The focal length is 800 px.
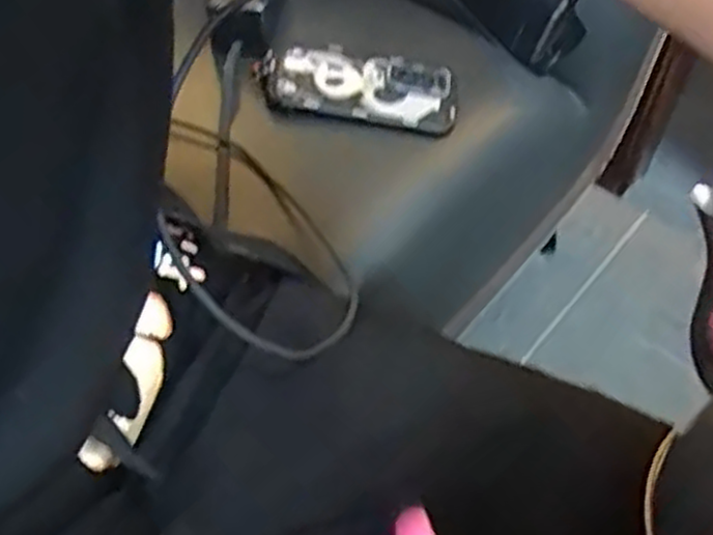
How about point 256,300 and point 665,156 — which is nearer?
point 256,300

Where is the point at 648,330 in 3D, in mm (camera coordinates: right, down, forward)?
(397, 85, 1092)

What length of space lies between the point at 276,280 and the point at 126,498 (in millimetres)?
158

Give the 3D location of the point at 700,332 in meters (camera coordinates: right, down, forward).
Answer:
(0.128, 0.024, 0.299)

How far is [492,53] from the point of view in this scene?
823 mm

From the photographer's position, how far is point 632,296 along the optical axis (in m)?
1.106

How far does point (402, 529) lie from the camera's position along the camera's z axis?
9.70 inches

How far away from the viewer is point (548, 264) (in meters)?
1.162

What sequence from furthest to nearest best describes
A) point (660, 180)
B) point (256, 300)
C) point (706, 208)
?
point (660, 180)
point (256, 300)
point (706, 208)

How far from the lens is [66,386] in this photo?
34.2 centimetres

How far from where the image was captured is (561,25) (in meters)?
0.337

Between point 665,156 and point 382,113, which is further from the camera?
point 665,156

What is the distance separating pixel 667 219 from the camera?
1196mm

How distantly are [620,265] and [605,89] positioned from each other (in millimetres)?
402

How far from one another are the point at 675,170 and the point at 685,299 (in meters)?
0.265

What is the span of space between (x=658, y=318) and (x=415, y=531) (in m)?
0.930

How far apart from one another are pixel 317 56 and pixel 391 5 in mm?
156

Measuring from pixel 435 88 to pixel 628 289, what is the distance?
0.537m

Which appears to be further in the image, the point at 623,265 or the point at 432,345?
the point at 623,265

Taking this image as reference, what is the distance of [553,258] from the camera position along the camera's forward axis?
3.795 ft

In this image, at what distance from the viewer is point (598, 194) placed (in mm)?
1191

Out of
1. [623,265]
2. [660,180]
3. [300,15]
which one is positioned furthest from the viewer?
[660,180]

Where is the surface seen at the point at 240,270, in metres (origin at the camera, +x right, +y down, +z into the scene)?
(-0.071, 0.002, 0.494)
